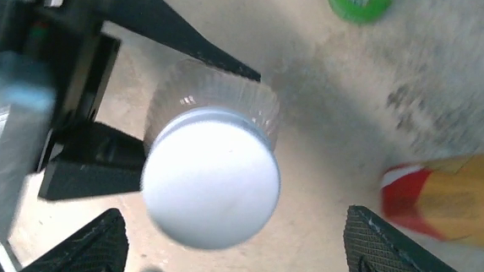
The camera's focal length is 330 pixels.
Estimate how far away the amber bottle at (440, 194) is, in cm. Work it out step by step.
Physical size ≈ 5.9 cm
Edge pixels: (440, 160), (440, 240)
Size in pixels = 240 − 160 = 80 px
Distance = focal length × physical size / size in pixels = 330 × 5.9 / 80 = 24.3 cm
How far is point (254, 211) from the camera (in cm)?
9.2
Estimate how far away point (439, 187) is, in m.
0.24
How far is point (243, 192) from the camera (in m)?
0.09
